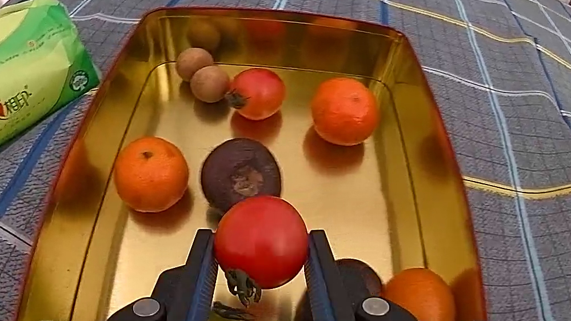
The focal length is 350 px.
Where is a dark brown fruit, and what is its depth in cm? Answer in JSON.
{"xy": [242, 175], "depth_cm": 16.5}
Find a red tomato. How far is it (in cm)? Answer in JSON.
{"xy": [264, 257], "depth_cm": 9.9}
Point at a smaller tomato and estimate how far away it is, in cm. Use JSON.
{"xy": [259, 92], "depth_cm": 20.2}
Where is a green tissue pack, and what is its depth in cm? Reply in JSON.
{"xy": [4, 88], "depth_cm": 17.5}
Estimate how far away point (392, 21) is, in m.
0.313
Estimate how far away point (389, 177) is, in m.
0.201
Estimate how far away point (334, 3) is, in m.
0.321
